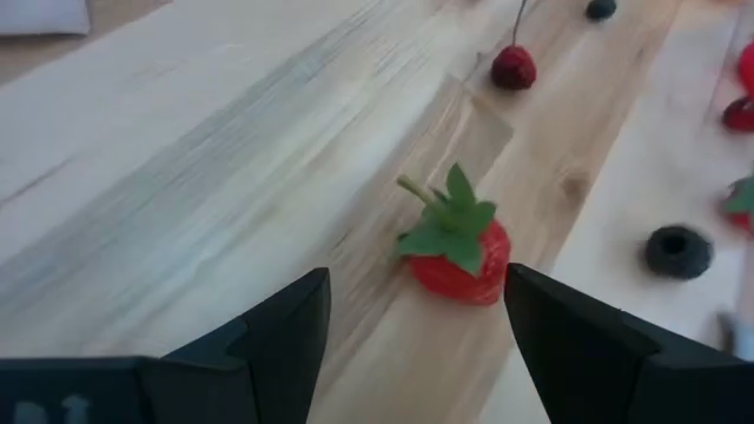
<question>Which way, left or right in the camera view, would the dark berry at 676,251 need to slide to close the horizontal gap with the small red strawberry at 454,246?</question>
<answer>left</answer>
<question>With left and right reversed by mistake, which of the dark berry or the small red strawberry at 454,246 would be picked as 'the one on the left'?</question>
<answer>the dark berry</answer>
